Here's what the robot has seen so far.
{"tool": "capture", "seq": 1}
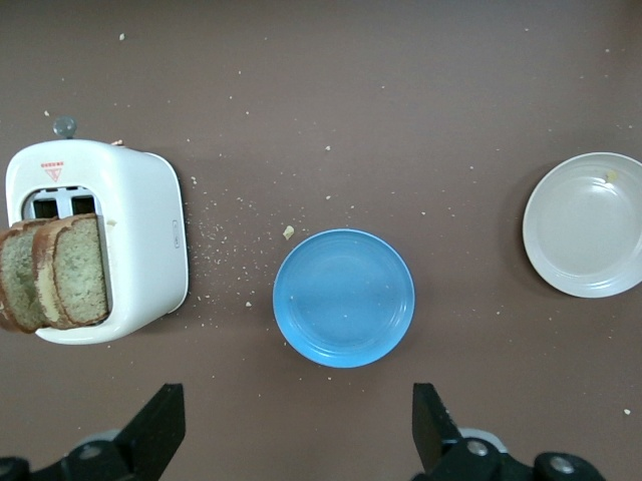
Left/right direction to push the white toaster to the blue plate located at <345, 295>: right.
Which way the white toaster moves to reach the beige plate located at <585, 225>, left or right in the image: right.
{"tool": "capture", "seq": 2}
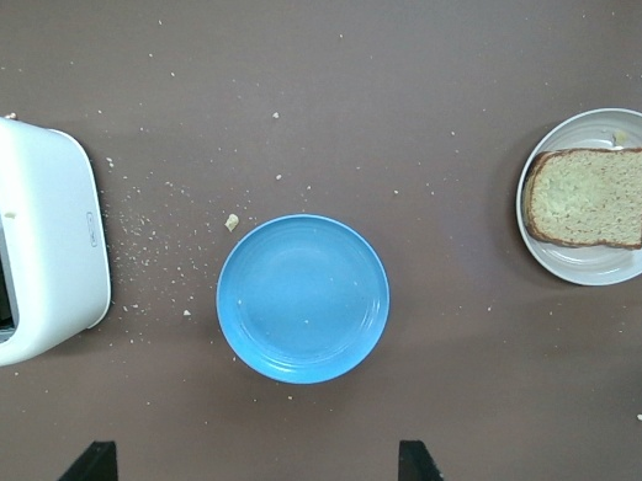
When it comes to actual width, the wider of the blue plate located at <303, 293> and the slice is the blue plate.
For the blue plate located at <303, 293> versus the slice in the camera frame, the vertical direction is down.
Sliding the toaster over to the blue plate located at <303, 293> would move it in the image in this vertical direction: down.
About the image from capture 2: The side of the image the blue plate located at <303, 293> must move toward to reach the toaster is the left.
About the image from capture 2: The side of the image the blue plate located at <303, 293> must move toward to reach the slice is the right.
